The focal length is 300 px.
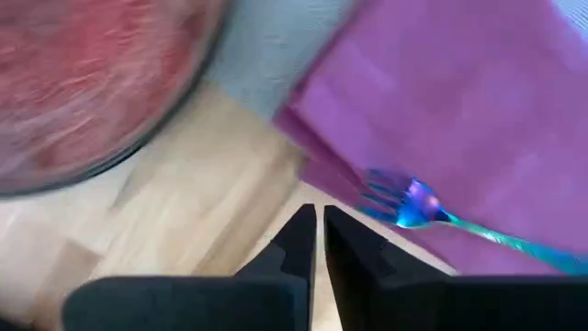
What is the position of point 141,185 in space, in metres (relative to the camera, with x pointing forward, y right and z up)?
(0.153, -0.080, -0.009)

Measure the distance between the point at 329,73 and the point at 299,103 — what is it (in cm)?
1.9

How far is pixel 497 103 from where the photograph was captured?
0.147 m

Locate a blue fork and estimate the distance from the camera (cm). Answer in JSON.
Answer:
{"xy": [418, 204], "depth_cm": 15.5}

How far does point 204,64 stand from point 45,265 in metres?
0.140

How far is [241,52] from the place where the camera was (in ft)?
0.445

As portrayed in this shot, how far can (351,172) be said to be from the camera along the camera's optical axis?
15.1 centimetres

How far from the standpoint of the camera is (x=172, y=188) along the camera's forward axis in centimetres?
15.5

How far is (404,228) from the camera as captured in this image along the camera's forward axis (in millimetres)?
165

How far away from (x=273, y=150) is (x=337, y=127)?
0.035 m

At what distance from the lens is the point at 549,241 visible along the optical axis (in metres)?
0.174

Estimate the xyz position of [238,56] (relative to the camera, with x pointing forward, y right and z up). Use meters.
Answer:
(0.136, -0.027, 0.051)

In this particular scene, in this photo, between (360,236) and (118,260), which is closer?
(360,236)

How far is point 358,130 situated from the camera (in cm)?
14.3

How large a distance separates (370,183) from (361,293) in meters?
0.090

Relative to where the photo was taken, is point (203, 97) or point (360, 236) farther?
point (203, 97)

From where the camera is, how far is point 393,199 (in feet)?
0.507
